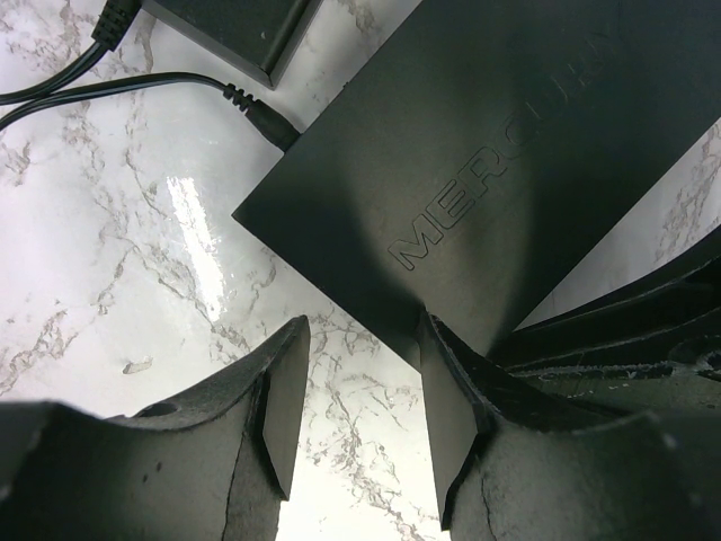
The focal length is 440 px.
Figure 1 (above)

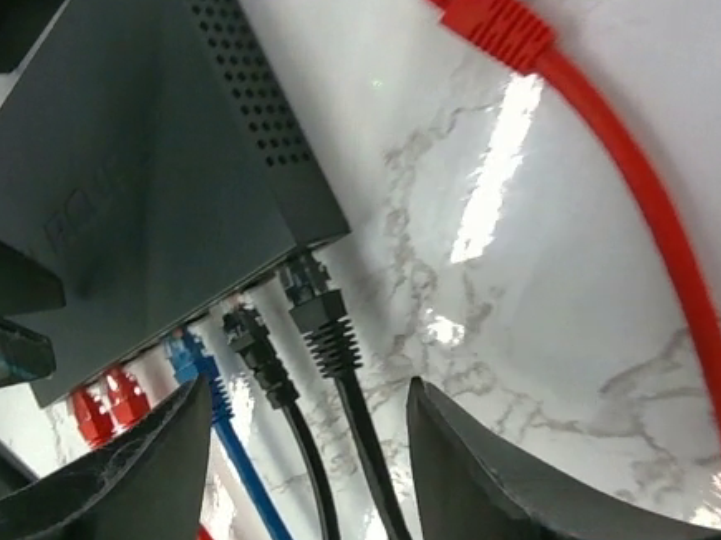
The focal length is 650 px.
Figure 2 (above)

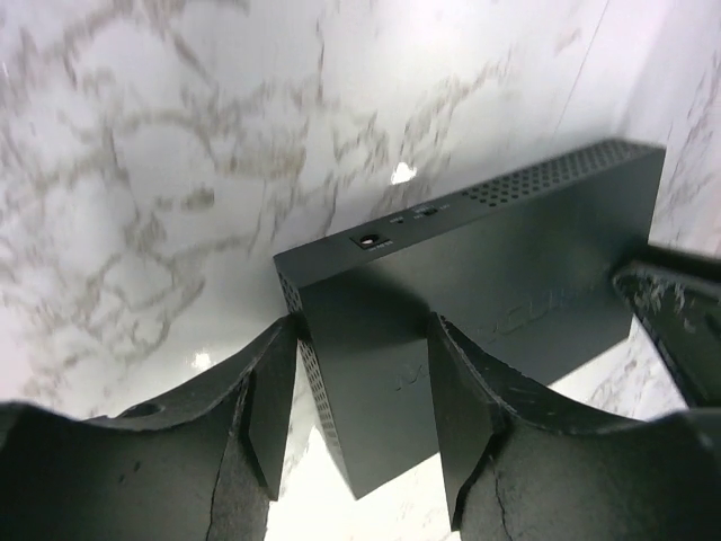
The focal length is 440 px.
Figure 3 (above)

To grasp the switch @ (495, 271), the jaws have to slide right.
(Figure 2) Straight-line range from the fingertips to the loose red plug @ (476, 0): 0.093 m.
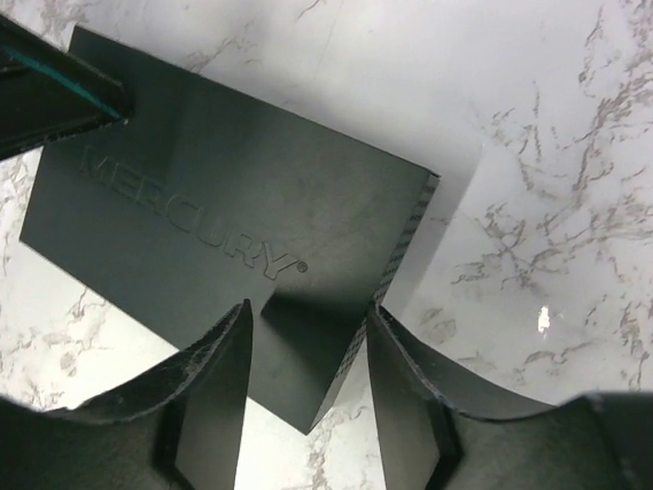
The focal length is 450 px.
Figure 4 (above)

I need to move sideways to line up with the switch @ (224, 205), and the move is 0.030 m to the left.
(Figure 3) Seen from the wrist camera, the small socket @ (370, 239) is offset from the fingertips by 0.003 m to the right.
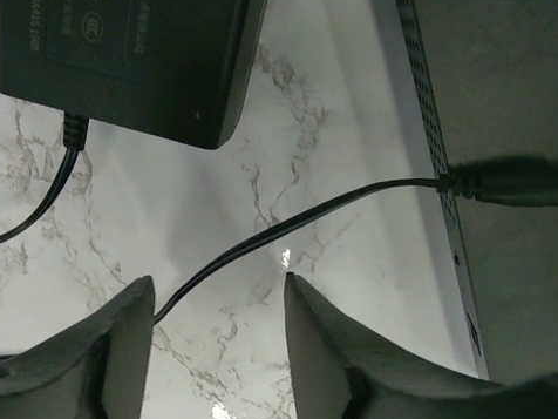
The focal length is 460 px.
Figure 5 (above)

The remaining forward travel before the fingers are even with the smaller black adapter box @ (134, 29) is 0.016 m.
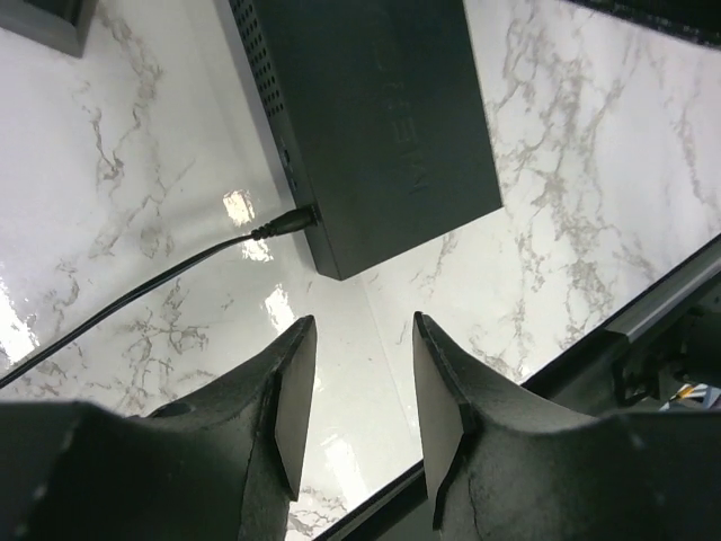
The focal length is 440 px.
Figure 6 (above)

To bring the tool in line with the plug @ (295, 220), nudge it left.
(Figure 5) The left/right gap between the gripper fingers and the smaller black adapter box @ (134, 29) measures 0.017 m to the left.
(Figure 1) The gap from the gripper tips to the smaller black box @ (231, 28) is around 0.095 m.
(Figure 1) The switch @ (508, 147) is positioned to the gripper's right.
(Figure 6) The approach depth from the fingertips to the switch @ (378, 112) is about 0.088 m.
